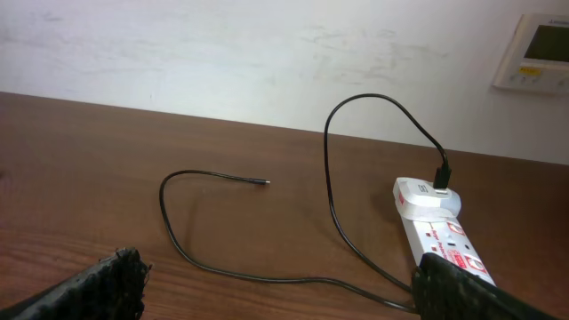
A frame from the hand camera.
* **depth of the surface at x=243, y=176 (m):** 0.450
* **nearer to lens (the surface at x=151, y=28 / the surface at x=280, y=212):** surface at x=280, y=212
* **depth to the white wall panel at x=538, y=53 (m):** 0.506
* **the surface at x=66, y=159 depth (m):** 0.447
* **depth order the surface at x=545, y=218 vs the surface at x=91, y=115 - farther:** surface at x=91, y=115
